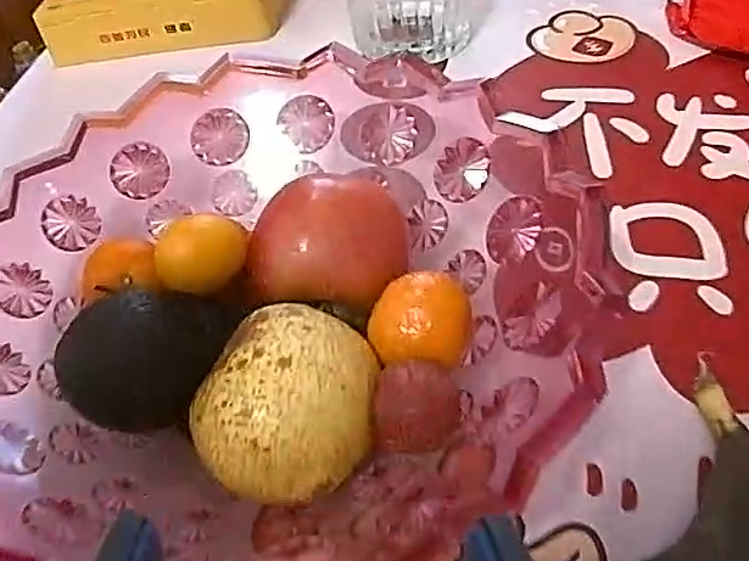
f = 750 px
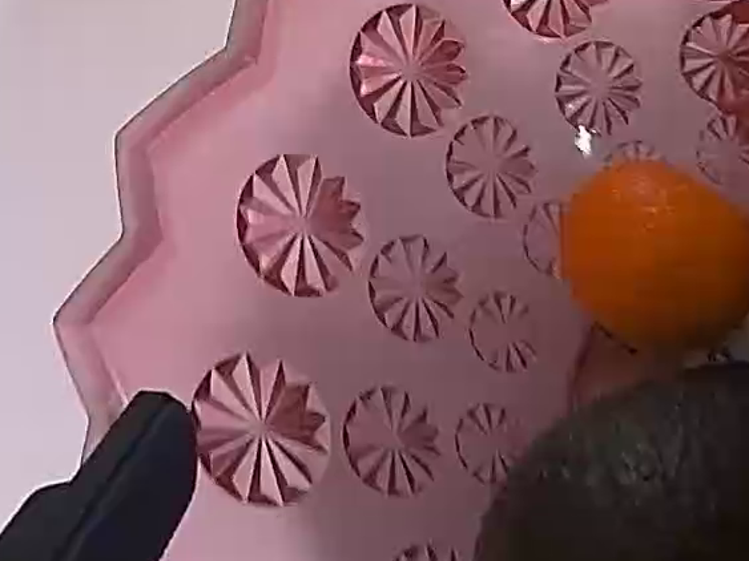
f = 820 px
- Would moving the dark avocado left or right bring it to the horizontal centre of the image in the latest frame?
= left
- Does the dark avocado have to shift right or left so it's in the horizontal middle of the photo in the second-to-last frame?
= right
